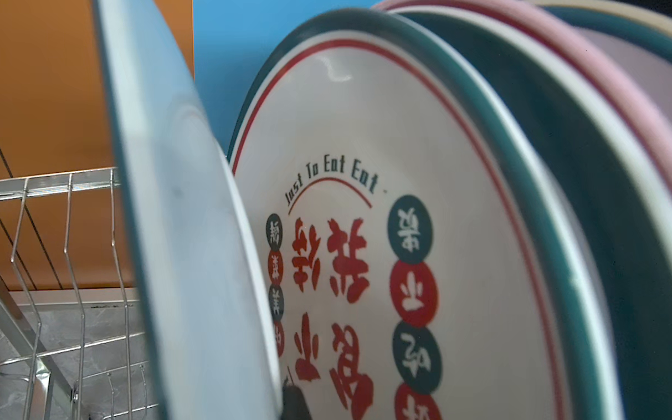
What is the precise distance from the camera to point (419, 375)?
0.116 m

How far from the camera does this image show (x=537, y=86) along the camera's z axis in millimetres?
89

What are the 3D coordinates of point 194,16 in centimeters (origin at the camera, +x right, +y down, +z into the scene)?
(-12.4, -15.8, 30.0)

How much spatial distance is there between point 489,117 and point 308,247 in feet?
0.304

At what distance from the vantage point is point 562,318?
73 mm

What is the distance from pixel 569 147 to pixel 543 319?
0.106 ft

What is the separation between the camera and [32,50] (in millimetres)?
276

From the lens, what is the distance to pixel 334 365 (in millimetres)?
146

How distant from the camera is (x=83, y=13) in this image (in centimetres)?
27.1

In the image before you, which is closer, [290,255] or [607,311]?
[607,311]

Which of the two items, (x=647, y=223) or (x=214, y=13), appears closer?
(x=647, y=223)

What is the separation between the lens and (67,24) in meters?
0.272

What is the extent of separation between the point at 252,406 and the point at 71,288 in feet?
1.873

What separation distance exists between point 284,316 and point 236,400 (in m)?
0.100

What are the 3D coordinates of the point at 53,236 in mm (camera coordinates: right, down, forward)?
(-364, 33, 423)

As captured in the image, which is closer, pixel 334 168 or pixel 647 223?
pixel 647 223

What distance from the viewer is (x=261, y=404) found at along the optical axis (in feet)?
0.266

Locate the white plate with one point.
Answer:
(184,216)
